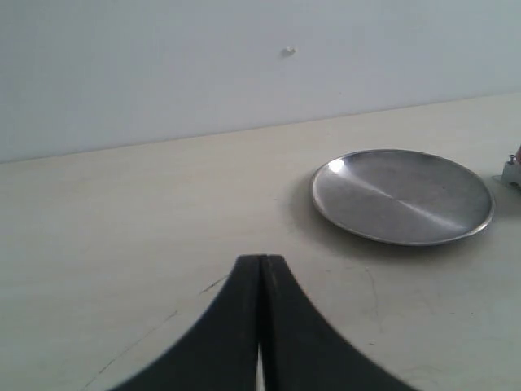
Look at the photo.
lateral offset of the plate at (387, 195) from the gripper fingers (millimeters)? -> 152 to the right
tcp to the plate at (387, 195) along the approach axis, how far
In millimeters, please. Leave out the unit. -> 341
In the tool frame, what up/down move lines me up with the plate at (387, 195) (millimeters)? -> 117 down
